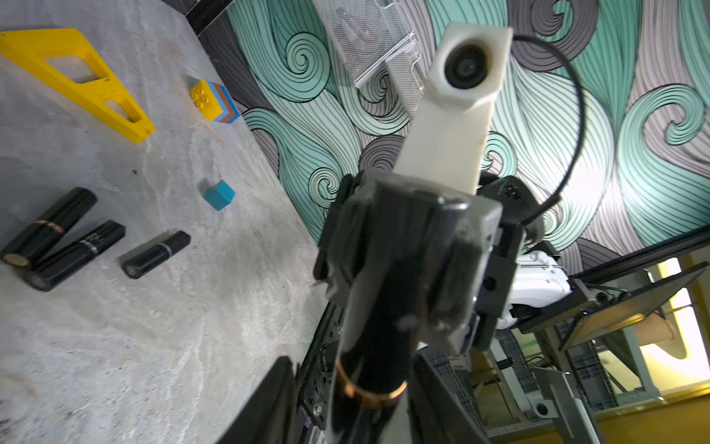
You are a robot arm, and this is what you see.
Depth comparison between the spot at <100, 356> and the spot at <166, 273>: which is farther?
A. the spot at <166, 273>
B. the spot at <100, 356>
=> A
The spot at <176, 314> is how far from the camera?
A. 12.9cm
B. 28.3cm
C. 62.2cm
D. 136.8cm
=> B
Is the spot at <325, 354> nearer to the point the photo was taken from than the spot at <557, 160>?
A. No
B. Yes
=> B
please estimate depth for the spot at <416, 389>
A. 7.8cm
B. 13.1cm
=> A
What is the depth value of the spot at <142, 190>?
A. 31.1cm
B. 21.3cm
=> A
